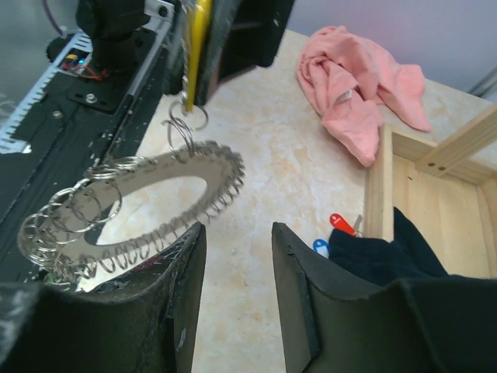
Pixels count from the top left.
Q1. Would the red-tagged key at 338,223 have to move rightward in the picture to reach its centre? Return JSON.
A1. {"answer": "no"}

Q2. If I crop the image to keep only what lies left of the gripper, will the red-tagged key at 338,223 still be in the crop? Return JSON.
A2. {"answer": "no"}

Q3. If a point cloud filter discards everything nearer than a cutoff distance, which of the yellow-tagged key at 199,19 or the red-tagged key at 338,223 could survive while the other is cut? Return JSON.
A3. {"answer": "the red-tagged key"}

Q4. If the yellow-tagged key at 199,19 and the red-tagged key at 338,223 swapped places, would the yellow-tagged key at 199,19 end up closer to the camera than it is now? Return JSON.
A4. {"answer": "no"}

Q5. If you read the image row by row starting at the top edge, which of the red-tagged key at 338,223 or the yellow-tagged key at 199,19 comes up first? Return JSON.
A5. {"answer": "the yellow-tagged key"}

